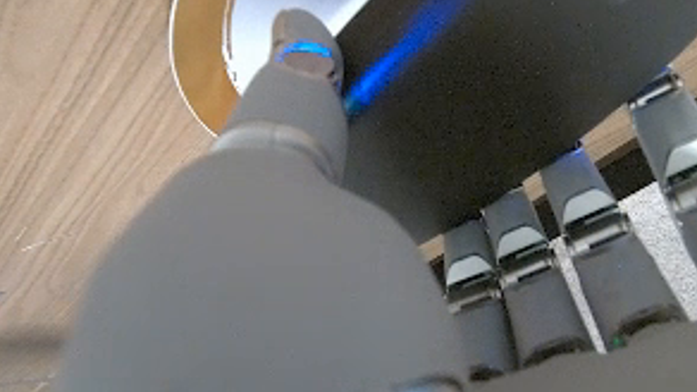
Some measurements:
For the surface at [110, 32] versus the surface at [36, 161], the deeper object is the surface at [36, 161].
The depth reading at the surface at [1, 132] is 316 millimeters.
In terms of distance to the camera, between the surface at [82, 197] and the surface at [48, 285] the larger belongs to the surface at [48, 285].
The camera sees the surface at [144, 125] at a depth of 336 millimeters.
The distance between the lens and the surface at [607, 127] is 488 millimeters.
